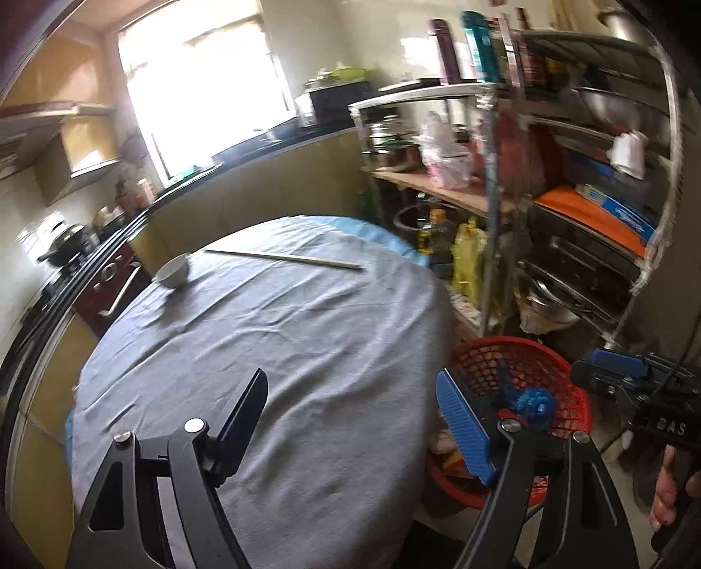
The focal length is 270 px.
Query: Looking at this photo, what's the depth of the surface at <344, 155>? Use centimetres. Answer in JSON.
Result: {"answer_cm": 147.4}
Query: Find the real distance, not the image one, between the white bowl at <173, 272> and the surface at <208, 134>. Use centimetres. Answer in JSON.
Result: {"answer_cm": 175.0}
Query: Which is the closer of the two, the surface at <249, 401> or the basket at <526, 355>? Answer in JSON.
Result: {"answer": "surface at <249, 401>"}
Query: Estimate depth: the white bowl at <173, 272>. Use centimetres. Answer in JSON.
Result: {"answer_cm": 54.1}
